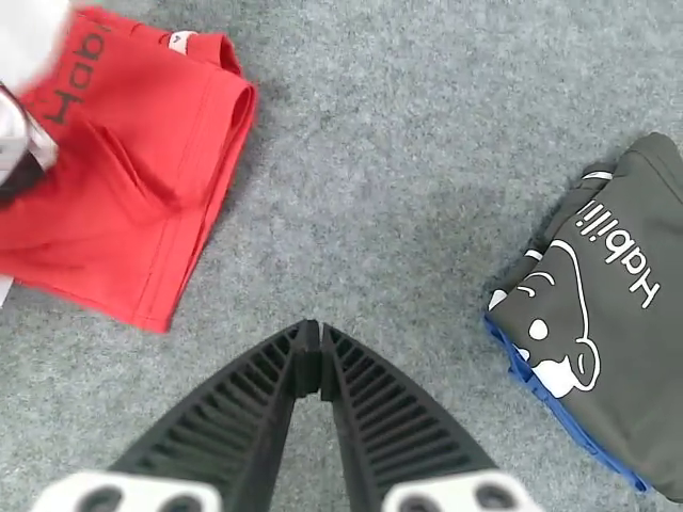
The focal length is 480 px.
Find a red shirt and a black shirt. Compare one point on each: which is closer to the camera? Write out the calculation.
Red shirt: at (118, 204), depth ~ 24.4 cm
Black shirt: at (608, 309), depth ~ 27.6 cm
Compare the depths: 24.4 < 27.6
Closer: red shirt
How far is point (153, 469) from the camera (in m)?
0.08
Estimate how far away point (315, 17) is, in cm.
29.7
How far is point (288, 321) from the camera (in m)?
0.28
